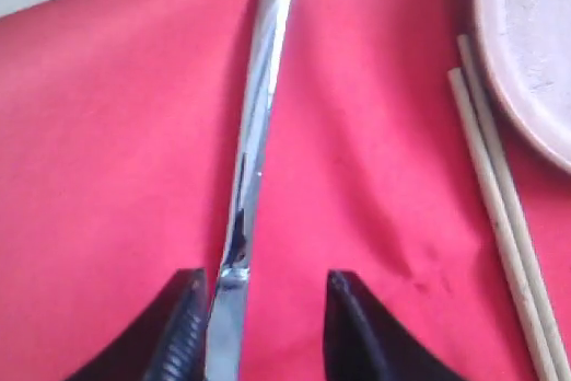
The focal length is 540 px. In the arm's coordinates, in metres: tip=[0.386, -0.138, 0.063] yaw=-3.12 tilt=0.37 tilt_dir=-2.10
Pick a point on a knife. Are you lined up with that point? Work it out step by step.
Knife: at (252, 136)
Spot straight below the gripper: (227, 240)
Offset right in the picture ≈ 0.010 m
Offset up in the picture ≈ 0.038 m
Picture right, in the arm's axes = (cos(yaw), sin(yaw)) = (cos(-3.12), sin(-3.12)) = (-1.000, -0.022)
Picture up, in the arm's axes = (-sin(yaw), cos(yaw)) = (0.022, -1.000)
Move = offset right × picture right + offset up × picture up = 0.010 × (-1.000, -0.022) + 0.038 × (0.022, -1.000) = (-0.009, -0.038) m
New position = tip + move = (0.386, -0.138) + (-0.009, -0.038) = (0.377, -0.176) m
Distance to move = √((-0.009)² + (-0.038)²) = 0.039 m
Lined up (within 0.02 m)? 0.039 ≥ 0.02, so no
